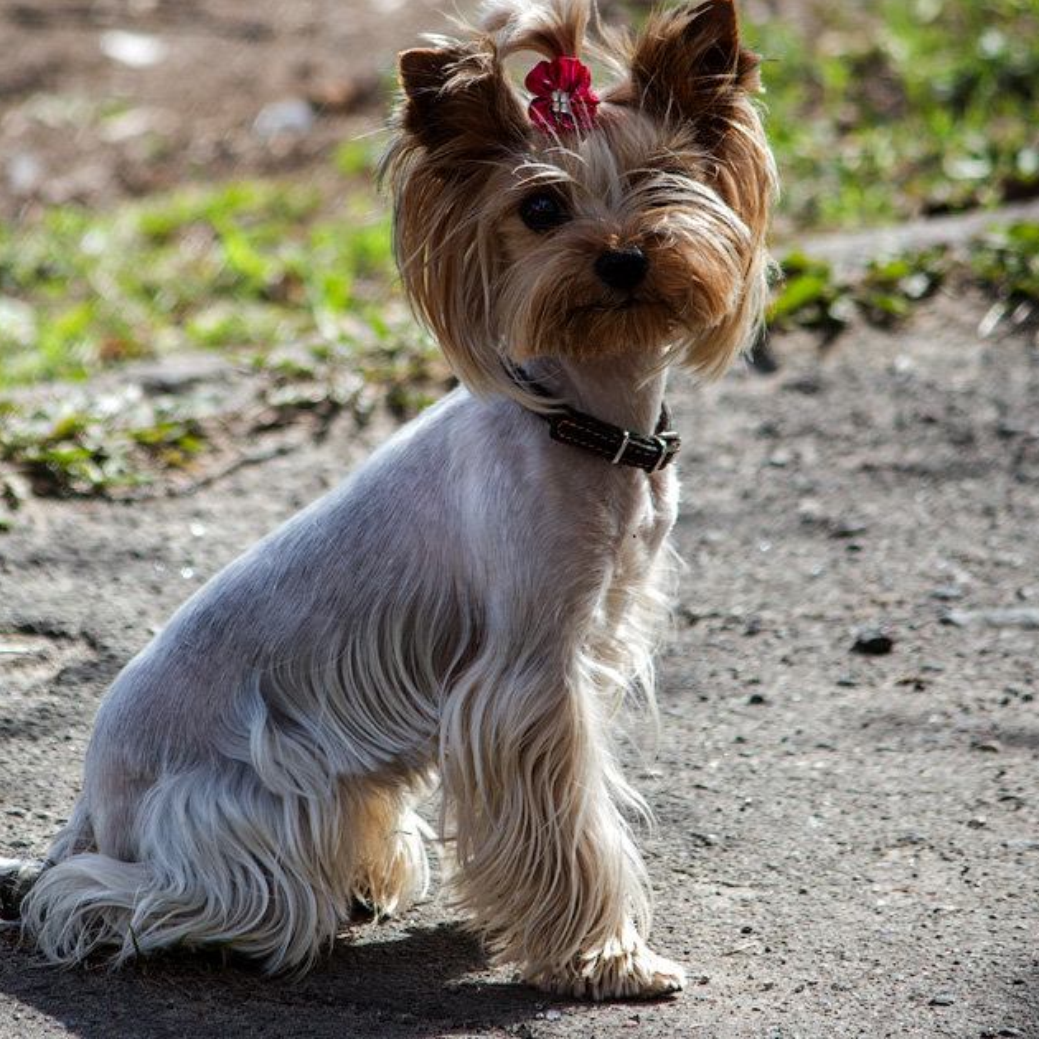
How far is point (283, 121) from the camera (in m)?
8.641
